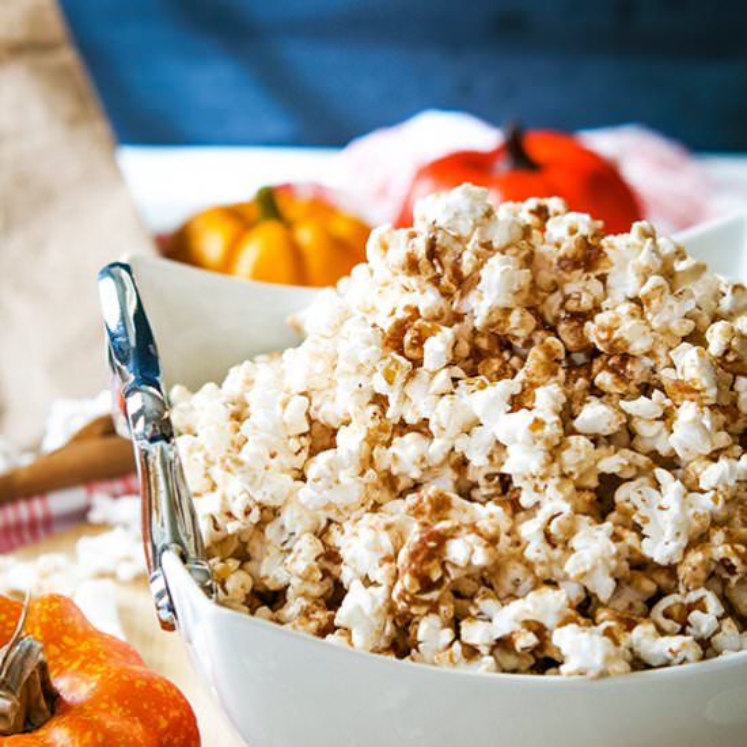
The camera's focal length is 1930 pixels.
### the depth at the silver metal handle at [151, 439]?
522 mm

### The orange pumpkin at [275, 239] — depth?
839 mm

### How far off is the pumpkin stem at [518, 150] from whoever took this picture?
883 mm

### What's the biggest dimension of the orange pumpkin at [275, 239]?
85 mm

